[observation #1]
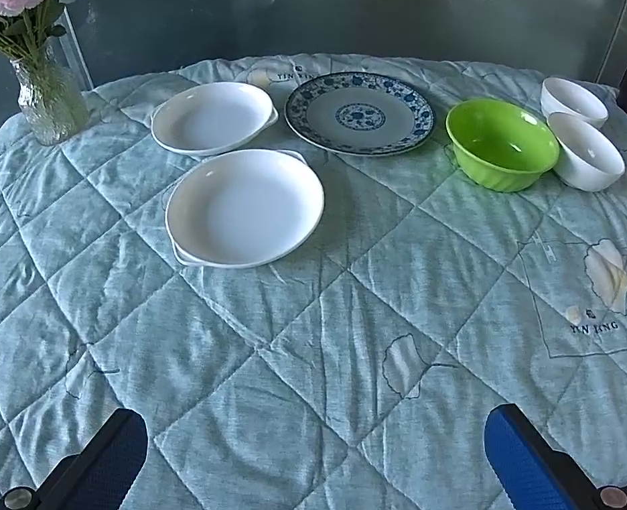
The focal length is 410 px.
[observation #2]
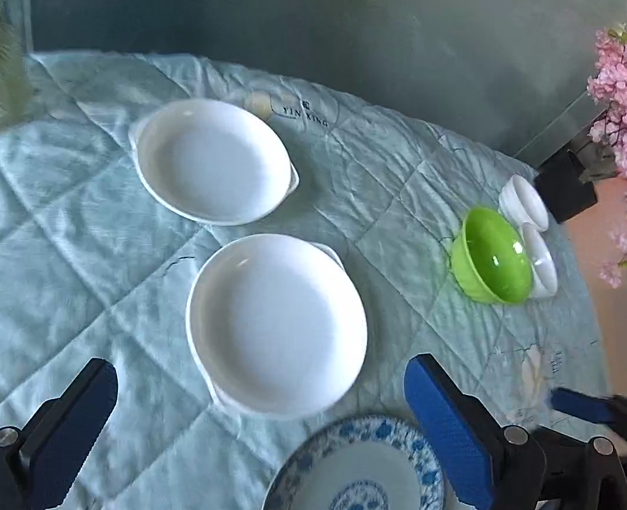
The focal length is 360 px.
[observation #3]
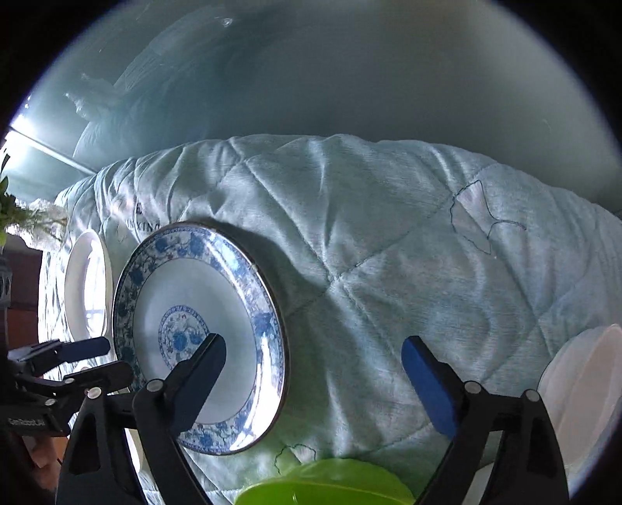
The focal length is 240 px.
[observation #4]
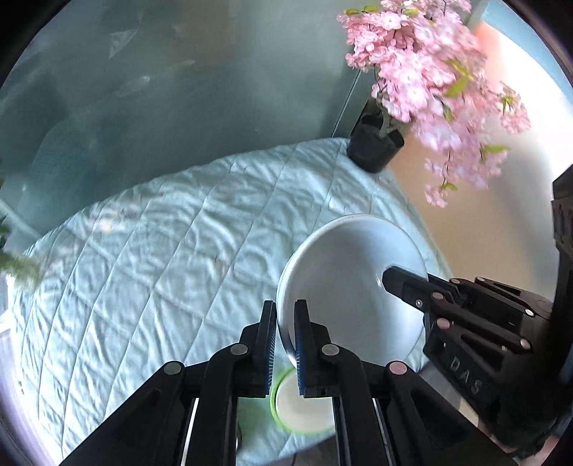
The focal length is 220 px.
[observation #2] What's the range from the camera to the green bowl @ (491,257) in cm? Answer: 43
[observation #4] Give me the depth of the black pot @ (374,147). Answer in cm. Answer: 45
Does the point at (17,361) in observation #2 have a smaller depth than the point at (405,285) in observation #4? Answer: no
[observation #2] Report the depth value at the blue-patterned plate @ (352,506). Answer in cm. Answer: 24
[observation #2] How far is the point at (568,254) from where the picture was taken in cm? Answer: 62
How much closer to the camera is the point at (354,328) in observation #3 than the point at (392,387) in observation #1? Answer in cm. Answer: 20
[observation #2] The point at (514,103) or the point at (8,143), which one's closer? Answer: point at (8,143)
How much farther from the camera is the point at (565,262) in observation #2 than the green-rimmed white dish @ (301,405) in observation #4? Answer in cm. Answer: 31
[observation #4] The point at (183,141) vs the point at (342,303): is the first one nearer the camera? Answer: no
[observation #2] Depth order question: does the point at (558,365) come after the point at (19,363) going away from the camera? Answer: yes
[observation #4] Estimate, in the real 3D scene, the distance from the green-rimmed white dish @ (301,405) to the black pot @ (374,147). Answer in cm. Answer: 54
